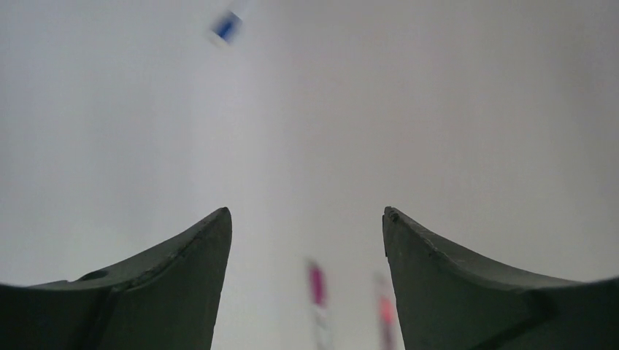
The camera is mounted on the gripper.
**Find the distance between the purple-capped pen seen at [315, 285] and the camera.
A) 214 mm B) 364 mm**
B

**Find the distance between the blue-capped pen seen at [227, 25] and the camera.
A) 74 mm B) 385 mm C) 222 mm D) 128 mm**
B

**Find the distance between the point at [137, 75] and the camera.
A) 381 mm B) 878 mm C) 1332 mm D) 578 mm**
A

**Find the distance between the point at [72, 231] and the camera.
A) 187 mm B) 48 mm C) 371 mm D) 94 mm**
C

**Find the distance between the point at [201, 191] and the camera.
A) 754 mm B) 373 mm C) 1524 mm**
B

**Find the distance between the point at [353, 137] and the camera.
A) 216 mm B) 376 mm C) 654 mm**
B

